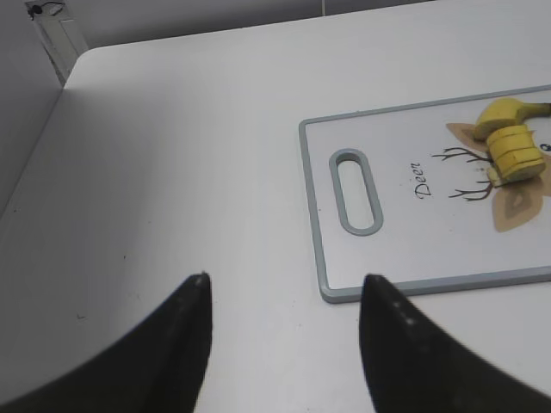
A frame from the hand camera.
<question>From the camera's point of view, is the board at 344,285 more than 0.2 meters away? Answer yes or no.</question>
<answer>yes</answer>
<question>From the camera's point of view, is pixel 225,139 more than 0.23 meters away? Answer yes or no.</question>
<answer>yes</answer>
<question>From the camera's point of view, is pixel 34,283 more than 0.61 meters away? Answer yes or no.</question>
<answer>no</answer>
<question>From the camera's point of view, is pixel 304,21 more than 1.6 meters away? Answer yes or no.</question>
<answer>no</answer>
